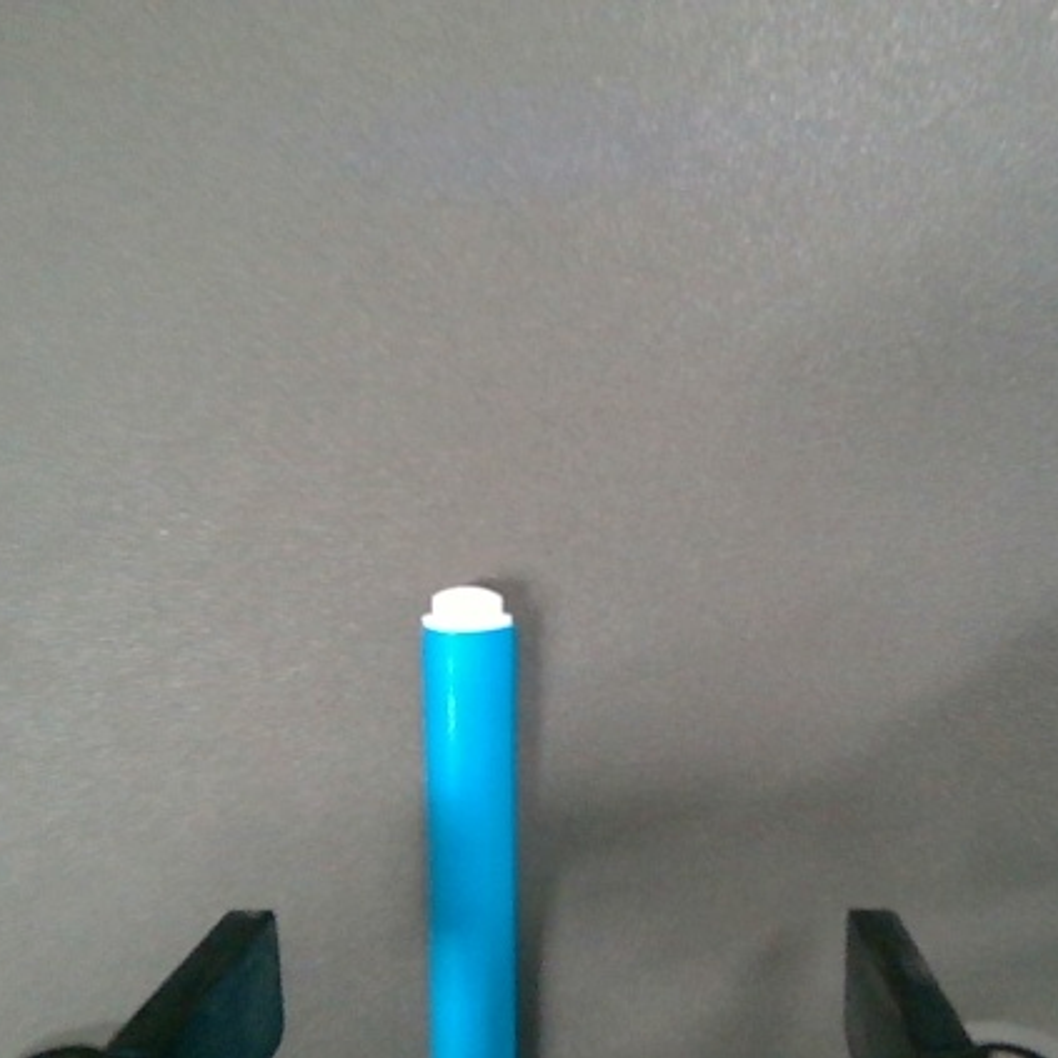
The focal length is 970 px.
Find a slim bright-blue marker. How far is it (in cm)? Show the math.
Location: (471, 879)
Edge pixels: (431, 894), (516, 894)
Span in the image = 516 − 431 = 85 px
Real span ≈ 1.5 cm
Distance = focal length × real span / span in the image = 970 × 1.5 / 85 = 17.1 cm
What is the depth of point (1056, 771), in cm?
17.1
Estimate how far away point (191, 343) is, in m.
0.170
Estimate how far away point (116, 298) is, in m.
0.169
